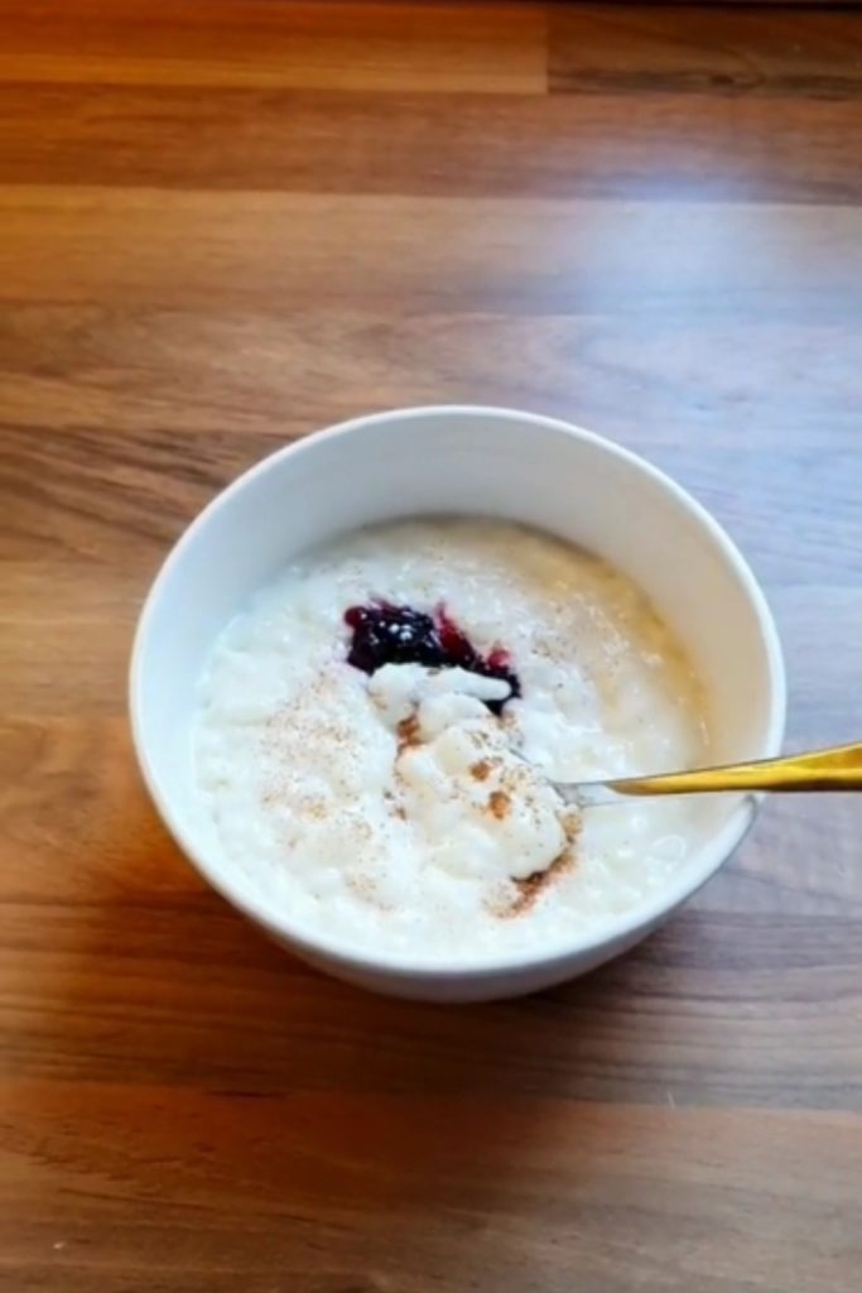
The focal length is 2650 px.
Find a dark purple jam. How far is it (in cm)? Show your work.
Pixel: (420, 644)
Endpoints: (343, 621), (518, 676)
Span in the image = √((518 − 343)² + (676 − 621)²) = 183 px
True span ≈ 4.2 cm
Depth = focal length × true span ÷ span in the image = 2650 × 4.2 ÷ 183 = 60.8 cm
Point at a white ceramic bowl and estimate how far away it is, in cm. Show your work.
Pixel: (456, 484)
Endpoints: (136, 639), (771, 624)
Span in the image = √((771 − 136)² + (639 − 624)²) = 635 px
True span ≈ 14.8 cm
Depth = focal length × true span ÷ span in the image = 2650 × 14.8 ÷ 635 = 61.8 cm
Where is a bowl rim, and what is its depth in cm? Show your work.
Pixel: (516, 959)
Endpoints: (139, 751), (785, 710)
Span in the image = √((785 − 139)² + (751 − 710)²) = 647 px
True span ≈ 13.6 cm
Depth = focal length × true span ÷ span in the image = 2650 × 13.6 ÷ 647 = 55.7 cm
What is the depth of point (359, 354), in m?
0.71
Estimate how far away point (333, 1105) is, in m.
0.58
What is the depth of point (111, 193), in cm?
75.4
